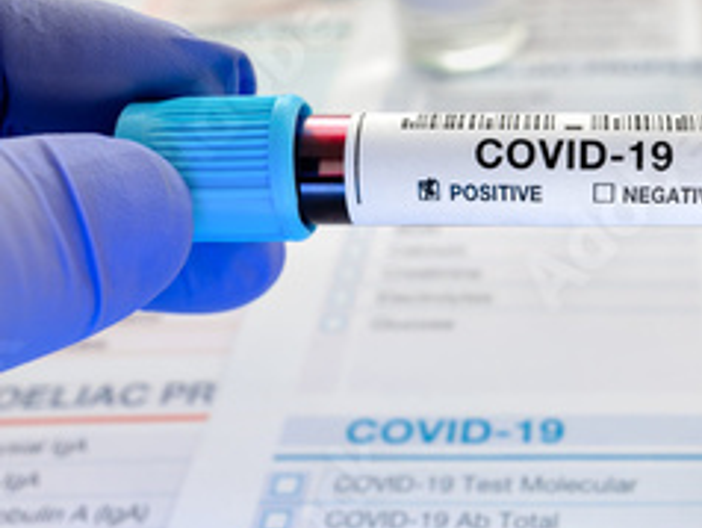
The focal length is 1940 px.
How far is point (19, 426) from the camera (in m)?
0.245
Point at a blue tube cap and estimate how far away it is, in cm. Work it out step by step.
Location: (228, 160)
Edge pixels: (131, 104), (311, 228)
Apparent size = sqrt((311 - 131)^2 + (228 - 104)^2) = 219 px
Physical size: about 2.4 cm
Distance = focal length * physical size / apparent size = 1940 * 2.4 / 219 = 21.3 cm
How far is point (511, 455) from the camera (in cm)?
23.5
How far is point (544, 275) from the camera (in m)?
0.264
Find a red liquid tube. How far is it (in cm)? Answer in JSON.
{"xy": [499, 166], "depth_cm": 21.0}
